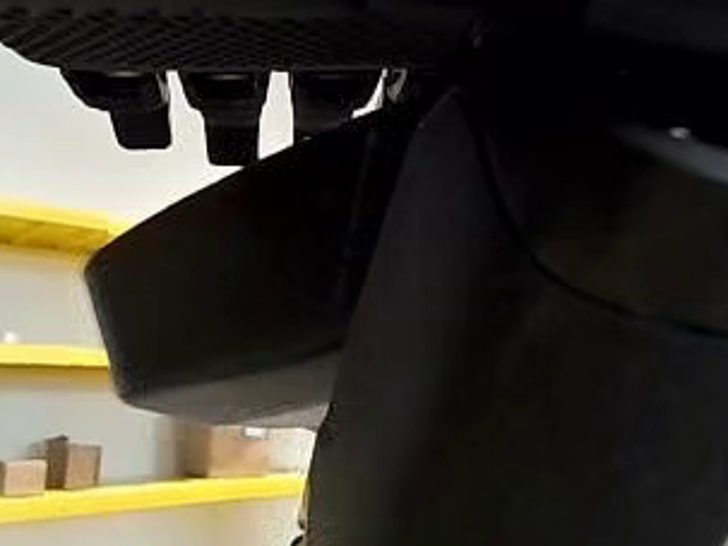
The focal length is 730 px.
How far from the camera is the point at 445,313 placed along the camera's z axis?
0.070 m

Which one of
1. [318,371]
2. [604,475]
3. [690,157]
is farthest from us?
[318,371]

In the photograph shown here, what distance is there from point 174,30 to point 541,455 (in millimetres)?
62

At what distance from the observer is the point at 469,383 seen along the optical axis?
0.234ft

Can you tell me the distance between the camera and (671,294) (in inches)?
2.40

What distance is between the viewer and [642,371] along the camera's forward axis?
0.067m

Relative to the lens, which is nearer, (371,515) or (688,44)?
(688,44)

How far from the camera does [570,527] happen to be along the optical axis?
0.272 feet

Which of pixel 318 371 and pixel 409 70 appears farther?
pixel 318 371

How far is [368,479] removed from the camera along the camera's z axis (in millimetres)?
87

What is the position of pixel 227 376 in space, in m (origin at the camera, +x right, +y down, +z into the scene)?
(-0.023, 0.017, 0.123)

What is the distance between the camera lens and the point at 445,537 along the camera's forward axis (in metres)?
0.088

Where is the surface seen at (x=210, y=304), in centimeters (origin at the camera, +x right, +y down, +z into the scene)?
(-2.7, 0.5, 12.6)

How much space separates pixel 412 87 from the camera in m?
0.083

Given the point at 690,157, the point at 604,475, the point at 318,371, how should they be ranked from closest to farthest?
the point at 690,157, the point at 604,475, the point at 318,371

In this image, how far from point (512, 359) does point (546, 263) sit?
10 millimetres

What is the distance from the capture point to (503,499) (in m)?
0.080

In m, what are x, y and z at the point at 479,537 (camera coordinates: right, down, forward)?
(0.012, 0.029, 0.087)

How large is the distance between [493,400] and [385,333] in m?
0.014

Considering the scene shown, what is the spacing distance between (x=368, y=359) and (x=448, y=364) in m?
0.014

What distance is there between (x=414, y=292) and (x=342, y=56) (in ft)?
0.101
